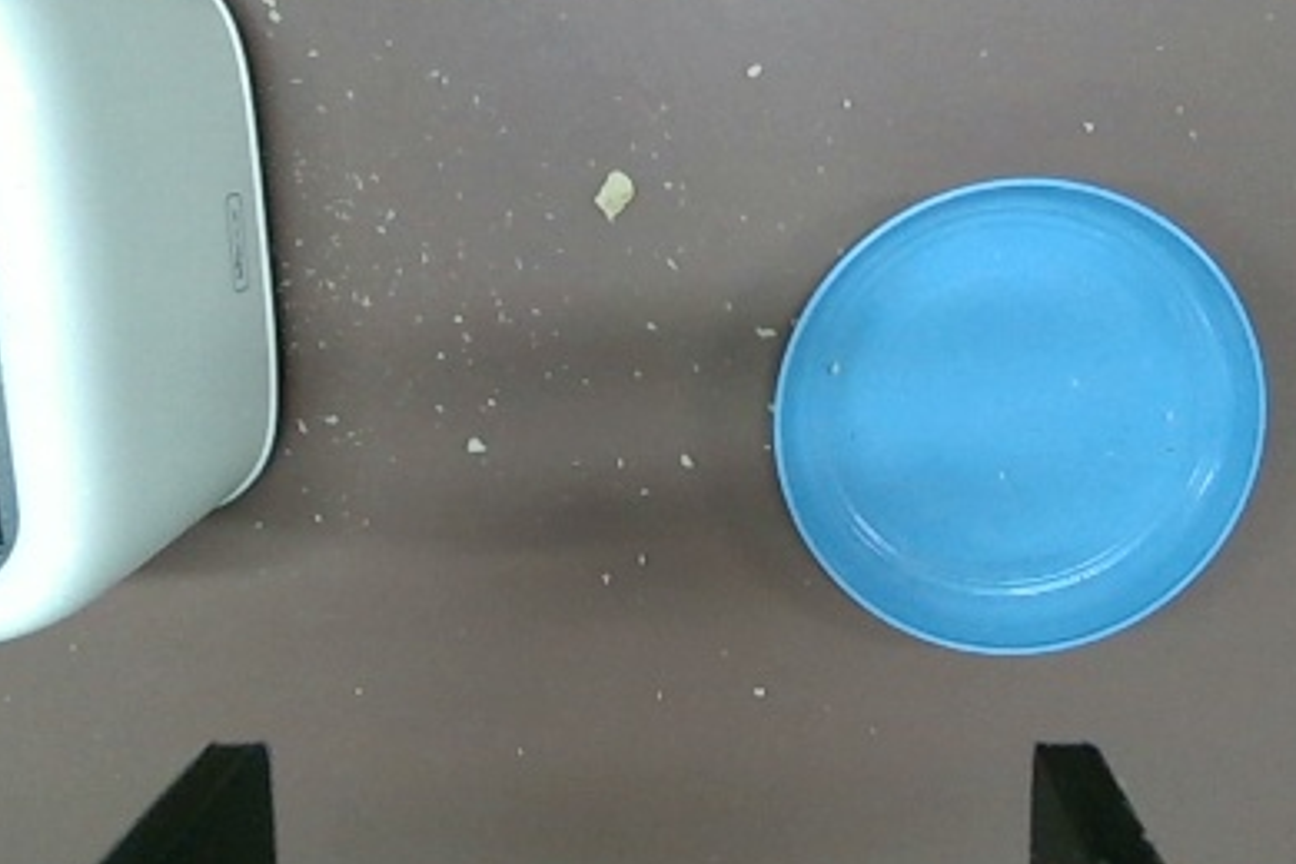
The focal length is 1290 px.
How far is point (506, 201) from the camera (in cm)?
52.7
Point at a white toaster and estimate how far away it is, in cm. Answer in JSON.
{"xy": [8, 104], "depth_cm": 36.3}
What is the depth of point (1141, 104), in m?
0.521
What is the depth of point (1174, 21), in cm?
51.5
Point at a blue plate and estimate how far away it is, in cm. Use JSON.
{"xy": [1018, 420], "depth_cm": 53.7}
